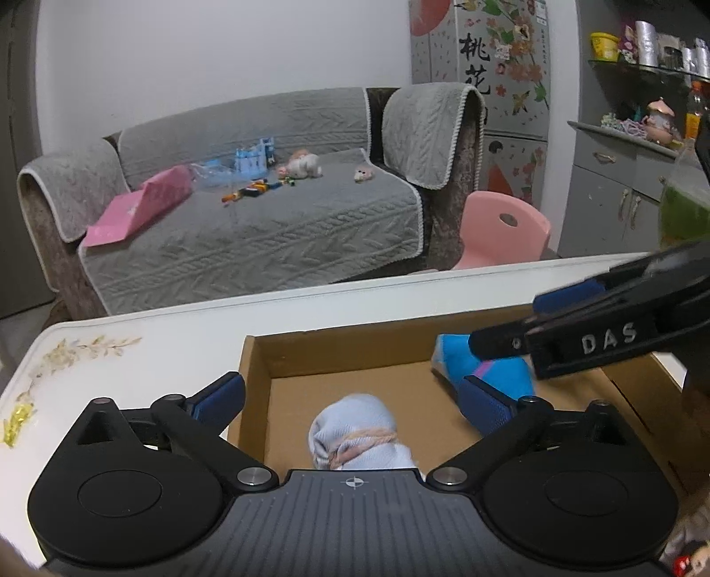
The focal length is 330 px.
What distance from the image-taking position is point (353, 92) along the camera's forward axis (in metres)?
1.275

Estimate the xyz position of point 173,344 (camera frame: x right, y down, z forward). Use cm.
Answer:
(-19.3, 4.5, 31.5)

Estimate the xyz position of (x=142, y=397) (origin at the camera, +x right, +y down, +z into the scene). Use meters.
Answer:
(-0.194, 0.088, 0.251)

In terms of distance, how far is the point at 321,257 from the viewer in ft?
3.334

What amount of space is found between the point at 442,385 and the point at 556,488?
0.696 feet

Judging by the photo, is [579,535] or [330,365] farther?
[330,365]

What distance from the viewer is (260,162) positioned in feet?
3.958

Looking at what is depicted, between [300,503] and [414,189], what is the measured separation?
3.431 ft

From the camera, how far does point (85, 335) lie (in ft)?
1.061

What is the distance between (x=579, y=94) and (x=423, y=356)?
137.3cm

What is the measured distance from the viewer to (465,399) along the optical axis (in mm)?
128

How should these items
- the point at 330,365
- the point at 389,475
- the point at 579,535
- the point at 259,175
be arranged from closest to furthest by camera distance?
the point at 579,535
the point at 389,475
the point at 330,365
the point at 259,175

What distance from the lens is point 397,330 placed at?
0.259 meters

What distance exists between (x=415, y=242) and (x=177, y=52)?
1.420 m

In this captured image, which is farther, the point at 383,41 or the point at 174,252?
the point at 383,41

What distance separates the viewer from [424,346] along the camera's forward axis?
273 mm

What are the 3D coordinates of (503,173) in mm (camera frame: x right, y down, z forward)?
(624, -539, 1223)

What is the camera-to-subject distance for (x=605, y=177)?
0.928 m

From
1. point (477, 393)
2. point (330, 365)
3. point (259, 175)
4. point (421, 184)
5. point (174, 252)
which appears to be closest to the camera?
point (477, 393)

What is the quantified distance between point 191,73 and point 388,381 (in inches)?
64.15

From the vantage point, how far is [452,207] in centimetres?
103.9

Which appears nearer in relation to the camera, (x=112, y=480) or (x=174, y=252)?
(x=112, y=480)

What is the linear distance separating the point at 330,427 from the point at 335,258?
2.895 feet
